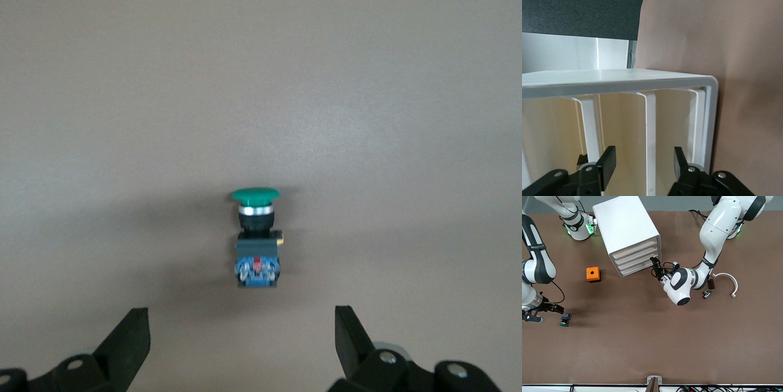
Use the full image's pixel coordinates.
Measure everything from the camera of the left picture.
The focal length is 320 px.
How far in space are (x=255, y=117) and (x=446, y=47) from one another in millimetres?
174

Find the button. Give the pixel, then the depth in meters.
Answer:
(255, 241), 0.258 meters

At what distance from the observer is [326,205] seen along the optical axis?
281 millimetres

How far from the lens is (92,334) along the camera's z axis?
295mm

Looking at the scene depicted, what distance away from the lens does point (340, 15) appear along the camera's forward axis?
26.6 centimetres

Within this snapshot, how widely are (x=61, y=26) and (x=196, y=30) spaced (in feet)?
0.386

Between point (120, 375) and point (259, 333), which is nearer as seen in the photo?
point (120, 375)

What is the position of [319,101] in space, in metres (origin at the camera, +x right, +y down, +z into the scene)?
(0.049, -0.083, 0.273)

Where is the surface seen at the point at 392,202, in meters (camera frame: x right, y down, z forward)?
(0.115, 0.004, 0.280)

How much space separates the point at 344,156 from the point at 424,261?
0.121 meters

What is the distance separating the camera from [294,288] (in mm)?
288

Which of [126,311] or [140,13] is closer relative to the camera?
[140,13]

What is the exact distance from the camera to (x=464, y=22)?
0.870 ft

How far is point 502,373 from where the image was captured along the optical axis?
0.293 metres

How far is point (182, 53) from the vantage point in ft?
0.889

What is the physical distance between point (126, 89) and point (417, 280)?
31.2 cm

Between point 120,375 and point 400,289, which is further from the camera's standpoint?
point 400,289

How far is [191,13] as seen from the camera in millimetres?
268
